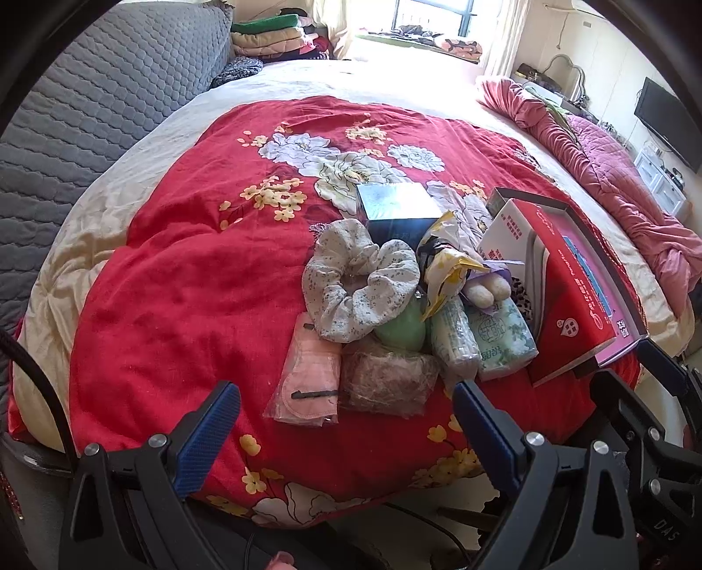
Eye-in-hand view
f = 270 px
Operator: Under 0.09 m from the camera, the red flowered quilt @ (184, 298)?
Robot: no
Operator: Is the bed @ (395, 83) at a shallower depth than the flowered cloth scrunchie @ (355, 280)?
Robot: no
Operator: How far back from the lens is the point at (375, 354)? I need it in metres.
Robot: ~0.187 m
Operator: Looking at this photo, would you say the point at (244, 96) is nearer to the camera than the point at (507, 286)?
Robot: no
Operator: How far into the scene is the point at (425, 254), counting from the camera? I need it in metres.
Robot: ~0.214 m
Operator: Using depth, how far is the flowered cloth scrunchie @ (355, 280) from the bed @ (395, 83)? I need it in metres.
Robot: ~1.118 m
